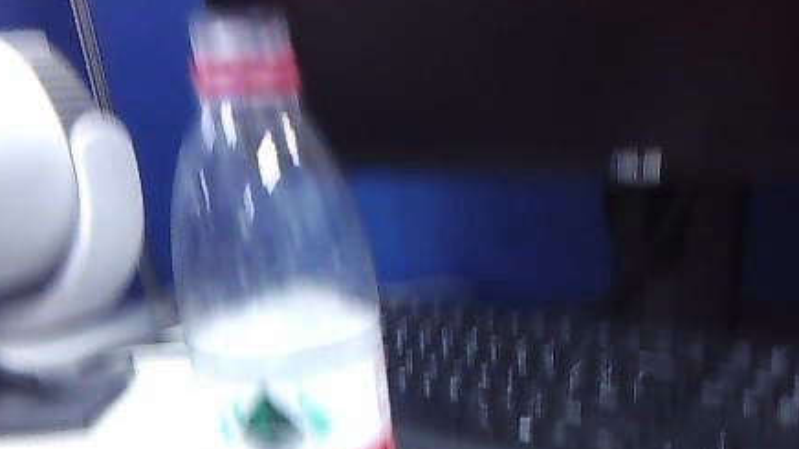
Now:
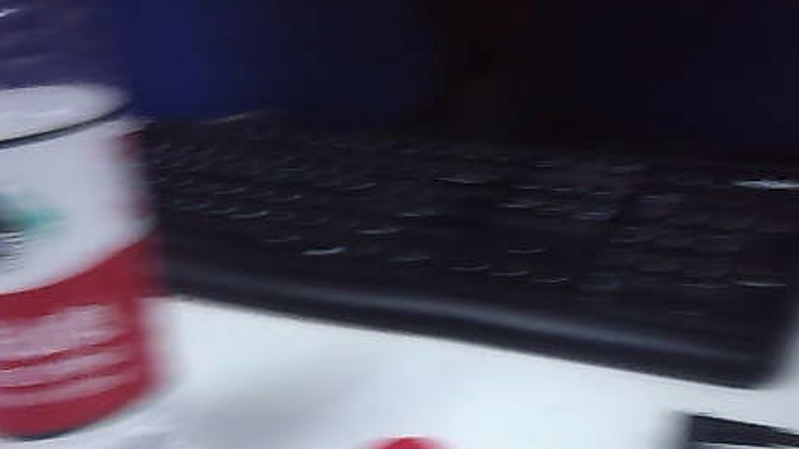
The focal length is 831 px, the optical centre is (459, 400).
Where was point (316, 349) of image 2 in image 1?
out of view
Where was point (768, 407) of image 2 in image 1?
out of view
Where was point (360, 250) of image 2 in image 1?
[560, 423]
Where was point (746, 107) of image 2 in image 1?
out of view
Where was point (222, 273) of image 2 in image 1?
[430, 437]
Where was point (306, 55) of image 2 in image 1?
[501, 229]
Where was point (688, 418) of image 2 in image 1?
out of view
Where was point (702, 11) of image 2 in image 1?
out of view
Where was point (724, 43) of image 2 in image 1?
out of view
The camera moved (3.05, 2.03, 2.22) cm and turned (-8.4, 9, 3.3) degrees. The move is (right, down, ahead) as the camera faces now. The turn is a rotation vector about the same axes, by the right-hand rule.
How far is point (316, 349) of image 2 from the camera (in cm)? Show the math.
In image 1: out of view, so can't triangulate
Depth ≈ 36.6 cm
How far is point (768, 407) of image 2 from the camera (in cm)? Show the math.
In image 1: out of view, so can't triangulate
Depth ≈ 30.7 cm
